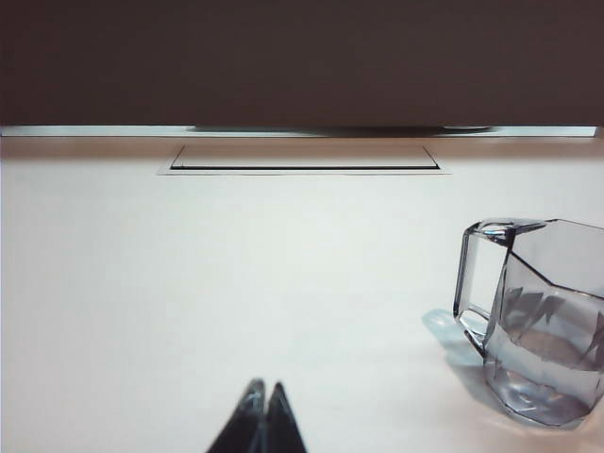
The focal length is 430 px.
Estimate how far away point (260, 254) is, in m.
0.41
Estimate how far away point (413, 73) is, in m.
0.64
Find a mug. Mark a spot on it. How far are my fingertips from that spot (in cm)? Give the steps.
Where the fingertips would meet: pixel (268, 399), depth ≈ 9.5 cm
Mug: pixel (543, 322), depth ≈ 22.3 cm
Ahead = object depth − fingertip depth = 22.3 − 9.5 = 12.8 cm
Right of the fingertips ≈ 13.0 cm
Down from the fingertips ≈ 1.1 cm
Total distance = √(ahead² + right² + down²) = √(12.8² + 13.0² + 1.1²) = 18.3 cm
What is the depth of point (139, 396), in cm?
27.5
